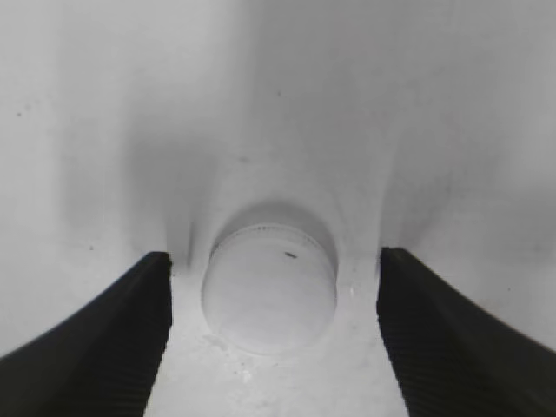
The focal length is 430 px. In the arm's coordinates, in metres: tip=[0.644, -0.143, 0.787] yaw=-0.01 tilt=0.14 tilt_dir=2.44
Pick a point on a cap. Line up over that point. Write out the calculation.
Cap: pixel (270, 289)
Going straight down, the gripper lands at: (276, 279)
Offset right in the image ≈ -0.002 m
Offset up in the image ≈ -0.004 m
Image right, in the arm's axes = (cos(yaw), sin(yaw)) = (cos(-0.01), sin(-0.01)) = (1.000, -0.010)
Image up, in the arm's axes = (-sin(yaw), cos(yaw)) = (0.010, 1.000)
Move = offset right × image right + offset up × image up = -0.002 × (1.000, -0.010) + (-0.004) × (0.010, 1.000) = (-0.002, -0.004) m
Goal = tip + move = (0.644, -0.143) + (-0.002, -0.004) = (0.642, -0.147) m
Distance to move = √((-0.002)² + (-0.004)²) = 0.004 m
Lined up before the move (within 0.02 m)? 0.004 < 0.02, so yes
